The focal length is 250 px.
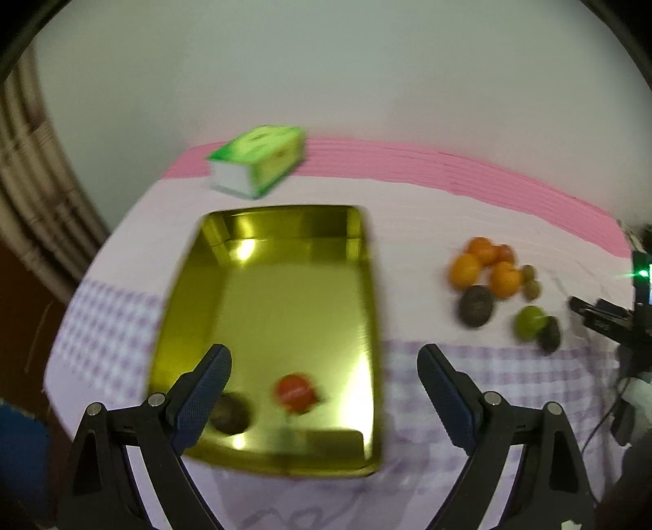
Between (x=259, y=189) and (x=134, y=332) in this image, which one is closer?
(x=134, y=332)

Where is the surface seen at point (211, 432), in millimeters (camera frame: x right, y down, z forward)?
(-89, 121, 155)

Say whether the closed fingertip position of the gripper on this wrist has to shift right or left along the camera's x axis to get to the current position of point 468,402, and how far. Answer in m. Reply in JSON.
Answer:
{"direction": "right", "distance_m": 0.047}

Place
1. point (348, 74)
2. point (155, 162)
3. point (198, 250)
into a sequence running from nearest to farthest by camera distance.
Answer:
point (198, 250) → point (348, 74) → point (155, 162)

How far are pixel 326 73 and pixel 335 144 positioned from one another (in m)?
0.144

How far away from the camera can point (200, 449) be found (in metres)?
0.145

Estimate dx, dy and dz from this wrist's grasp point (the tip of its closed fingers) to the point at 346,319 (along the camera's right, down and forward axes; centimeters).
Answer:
(1.8, 0.1, 8.0)

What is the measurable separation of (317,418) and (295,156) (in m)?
0.357

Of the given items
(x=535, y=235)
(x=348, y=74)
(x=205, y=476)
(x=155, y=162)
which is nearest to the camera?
(x=205, y=476)

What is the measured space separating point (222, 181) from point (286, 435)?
0.335m

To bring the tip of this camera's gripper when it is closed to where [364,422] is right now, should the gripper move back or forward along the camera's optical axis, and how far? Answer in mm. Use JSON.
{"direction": "forward", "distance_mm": 30}

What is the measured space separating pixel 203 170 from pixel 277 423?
0.417 m

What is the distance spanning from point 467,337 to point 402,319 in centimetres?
6.4

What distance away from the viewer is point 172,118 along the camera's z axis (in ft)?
1.390

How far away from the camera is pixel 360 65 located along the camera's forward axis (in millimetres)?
322

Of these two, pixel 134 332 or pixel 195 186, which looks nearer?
pixel 134 332

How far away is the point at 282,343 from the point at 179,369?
96 millimetres

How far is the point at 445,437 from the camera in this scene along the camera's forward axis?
0.486 ft

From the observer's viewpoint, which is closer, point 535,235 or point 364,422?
point 364,422

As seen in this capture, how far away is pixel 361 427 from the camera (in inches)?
6.23

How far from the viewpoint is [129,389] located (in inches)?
6.68

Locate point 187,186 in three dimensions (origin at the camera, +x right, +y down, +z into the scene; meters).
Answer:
(-0.229, -0.152, 0.356)

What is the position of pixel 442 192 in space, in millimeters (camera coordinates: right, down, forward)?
(168, -121, 317)

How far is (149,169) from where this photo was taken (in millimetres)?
551

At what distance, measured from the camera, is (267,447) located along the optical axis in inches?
5.93

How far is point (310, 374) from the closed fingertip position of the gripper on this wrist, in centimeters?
6.7

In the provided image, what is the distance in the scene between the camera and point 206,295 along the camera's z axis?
0.746ft
